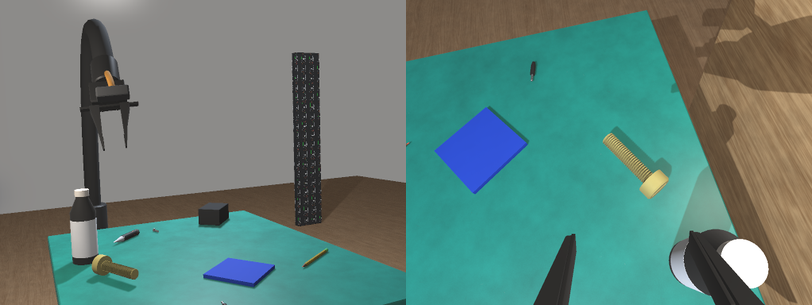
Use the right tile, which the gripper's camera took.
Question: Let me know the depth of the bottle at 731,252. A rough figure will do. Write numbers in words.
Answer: Seven inches

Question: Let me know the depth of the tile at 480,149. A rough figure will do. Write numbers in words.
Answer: Fifteen inches

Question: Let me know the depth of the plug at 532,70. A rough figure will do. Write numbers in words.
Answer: Seventeen inches

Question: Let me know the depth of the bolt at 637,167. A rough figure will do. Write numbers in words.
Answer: Thirteen inches

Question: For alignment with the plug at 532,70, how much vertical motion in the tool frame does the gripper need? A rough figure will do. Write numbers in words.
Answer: Up three inches

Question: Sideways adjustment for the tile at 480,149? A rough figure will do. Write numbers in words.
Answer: Left eight inches

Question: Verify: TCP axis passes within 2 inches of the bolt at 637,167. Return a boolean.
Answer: False

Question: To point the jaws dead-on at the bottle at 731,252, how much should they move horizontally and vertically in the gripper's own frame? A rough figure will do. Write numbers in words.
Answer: Right three inches / down two inches

